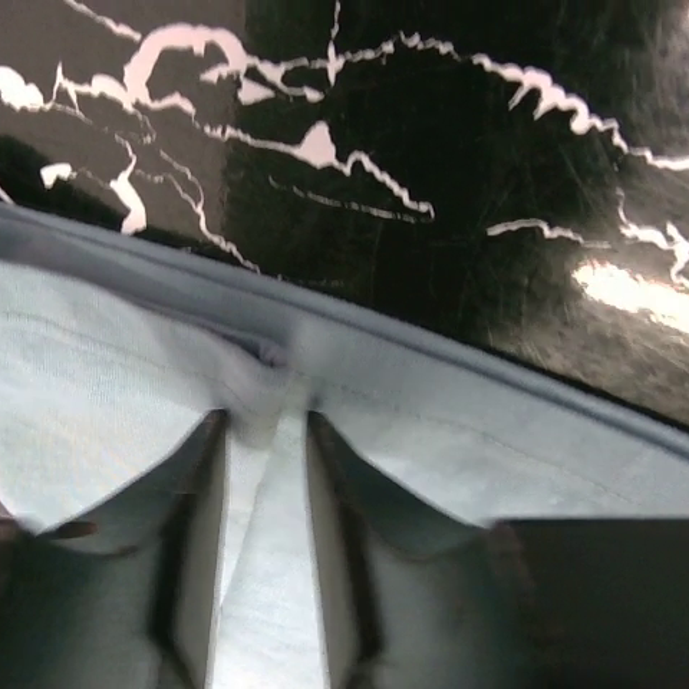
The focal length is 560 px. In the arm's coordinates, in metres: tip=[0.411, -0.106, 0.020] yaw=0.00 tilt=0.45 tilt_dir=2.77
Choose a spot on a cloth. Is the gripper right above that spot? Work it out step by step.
Cloth: at (69, 348)
Spot straight below the gripper: (269, 415)
Gap right in the image: about -0.056 m
Gap up in the image: about 0.012 m
Image right, in the arm's axes = (cos(yaw), sin(yaw)) = (cos(0.00), sin(0.00)) = (1.000, 0.000)
Image up, in the arm's axes = (-sin(yaw), cos(yaw)) = (0.000, 1.000)
Move = gap right * image right + gap up * image up = -0.056 * (1.000, 0.000) + 0.012 * (0.000, 1.000) = (-0.056, 0.012) m
Goal = tip + move = (0.411, -0.106) + (-0.056, 0.012) = (0.355, -0.094) m
Length of the move = sqrt((-0.056)^2 + 0.012^2) = 0.057 m
Lined up (within 0.02 m)? 0.057 >= 0.02, so no
